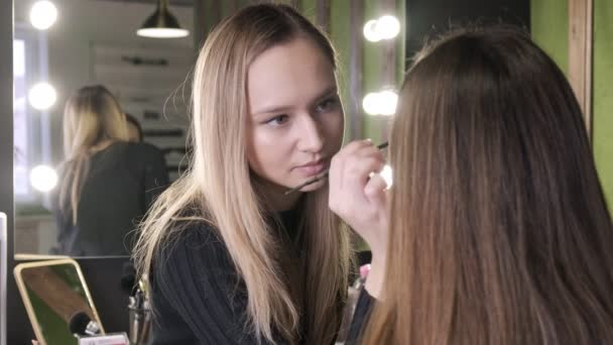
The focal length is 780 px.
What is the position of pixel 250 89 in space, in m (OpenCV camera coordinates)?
(-0.07, -0.11, 1.01)

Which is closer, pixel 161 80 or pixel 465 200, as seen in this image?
pixel 465 200

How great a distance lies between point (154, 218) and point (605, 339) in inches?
26.1

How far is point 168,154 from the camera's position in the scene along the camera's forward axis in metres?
1.64

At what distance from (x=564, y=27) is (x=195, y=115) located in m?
1.17

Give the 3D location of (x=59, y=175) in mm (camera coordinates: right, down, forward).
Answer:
(-492, 5, 1564)

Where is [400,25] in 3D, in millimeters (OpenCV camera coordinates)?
(231, -360, 1924)

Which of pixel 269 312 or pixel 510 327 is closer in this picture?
pixel 510 327

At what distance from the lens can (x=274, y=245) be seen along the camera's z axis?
106cm

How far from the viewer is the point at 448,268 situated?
2.26ft

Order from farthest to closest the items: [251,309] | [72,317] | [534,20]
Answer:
[534,20]
[72,317]
[251,309]

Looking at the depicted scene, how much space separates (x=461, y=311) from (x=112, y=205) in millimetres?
1078

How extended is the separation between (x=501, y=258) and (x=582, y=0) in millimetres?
1369

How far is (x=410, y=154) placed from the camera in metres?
0.72

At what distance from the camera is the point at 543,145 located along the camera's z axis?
696 millimetres

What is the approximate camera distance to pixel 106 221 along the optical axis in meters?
1.61

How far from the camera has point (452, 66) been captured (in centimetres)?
71

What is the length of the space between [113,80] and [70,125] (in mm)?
126

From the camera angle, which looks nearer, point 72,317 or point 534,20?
point 72,317

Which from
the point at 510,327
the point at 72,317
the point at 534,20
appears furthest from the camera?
the point at 534,20

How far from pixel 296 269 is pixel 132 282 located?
57 cm

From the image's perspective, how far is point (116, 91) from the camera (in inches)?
62.4

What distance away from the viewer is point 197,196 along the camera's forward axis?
105 centimetres
